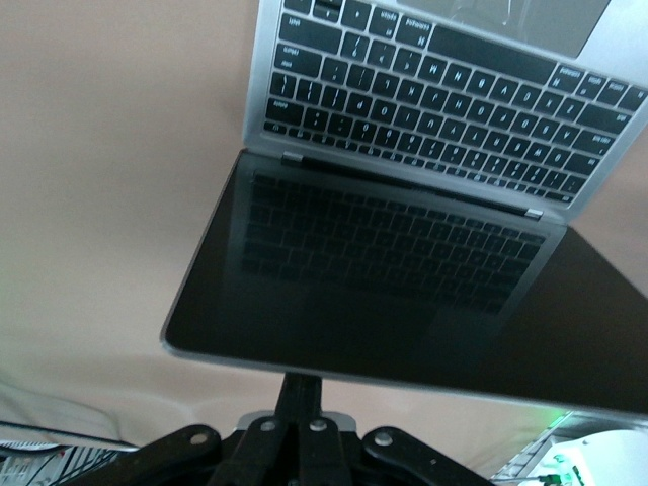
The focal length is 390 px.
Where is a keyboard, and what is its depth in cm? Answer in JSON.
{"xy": [375, 81], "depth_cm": 27.8}
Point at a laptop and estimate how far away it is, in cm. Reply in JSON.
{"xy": [430, 141], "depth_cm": 30.6}
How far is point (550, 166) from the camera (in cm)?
32.3
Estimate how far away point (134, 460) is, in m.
0.10
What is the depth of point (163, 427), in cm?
55.3
